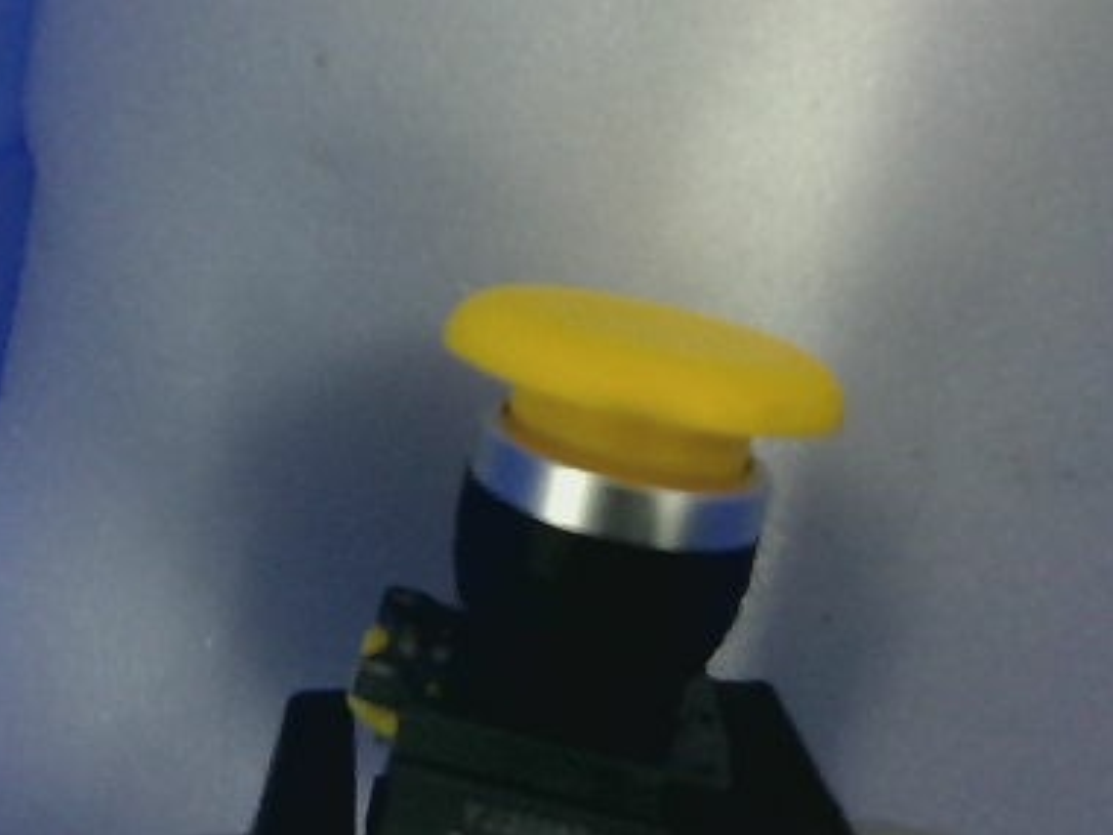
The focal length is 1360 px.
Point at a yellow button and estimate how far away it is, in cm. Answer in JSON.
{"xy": [639, 394], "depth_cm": 12.8}
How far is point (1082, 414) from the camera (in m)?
0.176
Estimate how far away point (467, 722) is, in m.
0.132
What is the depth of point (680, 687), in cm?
13.4
